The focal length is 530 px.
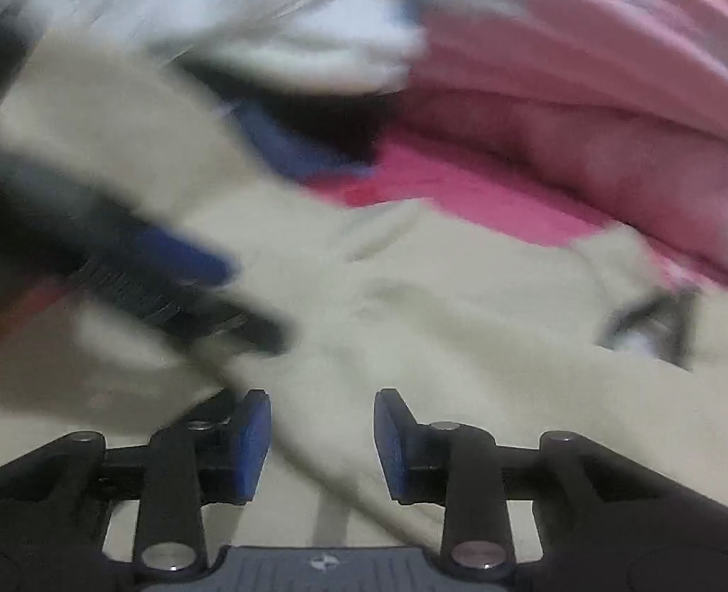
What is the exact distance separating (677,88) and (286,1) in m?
0.355

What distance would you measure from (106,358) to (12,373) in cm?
4.5

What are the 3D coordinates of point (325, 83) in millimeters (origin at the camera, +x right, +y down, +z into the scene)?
(-27, -156, 369)

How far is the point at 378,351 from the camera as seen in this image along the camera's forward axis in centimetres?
24.9

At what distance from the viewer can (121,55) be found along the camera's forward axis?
0.998 ft

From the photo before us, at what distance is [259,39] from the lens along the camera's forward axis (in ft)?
1.119

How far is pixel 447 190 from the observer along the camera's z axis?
0.474 meters

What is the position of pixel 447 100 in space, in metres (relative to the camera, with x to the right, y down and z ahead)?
(0.094, -0.213, 0.552)

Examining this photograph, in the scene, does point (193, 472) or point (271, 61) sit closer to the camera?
point (193, 472)

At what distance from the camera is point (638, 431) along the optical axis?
228mm

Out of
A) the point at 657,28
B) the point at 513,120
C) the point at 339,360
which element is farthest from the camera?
the point at 513,120

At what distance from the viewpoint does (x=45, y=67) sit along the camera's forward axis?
0.288m

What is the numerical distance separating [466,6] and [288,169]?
0.234m

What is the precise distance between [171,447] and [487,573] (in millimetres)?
55

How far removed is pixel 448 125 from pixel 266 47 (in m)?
0.287

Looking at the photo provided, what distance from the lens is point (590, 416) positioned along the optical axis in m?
0.233

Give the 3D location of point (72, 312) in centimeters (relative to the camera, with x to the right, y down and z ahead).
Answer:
(-14.3, 0.9, 23.3)

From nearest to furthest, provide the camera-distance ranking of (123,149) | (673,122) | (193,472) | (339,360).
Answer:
(193,472) < (339,360) < (123,149) < (673,122)

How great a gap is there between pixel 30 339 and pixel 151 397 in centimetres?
6.9

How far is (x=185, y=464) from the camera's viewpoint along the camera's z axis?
78 millimetres

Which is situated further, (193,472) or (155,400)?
(155,400)

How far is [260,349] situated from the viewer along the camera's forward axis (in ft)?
0.678

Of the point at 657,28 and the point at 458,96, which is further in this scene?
the point at 458,96
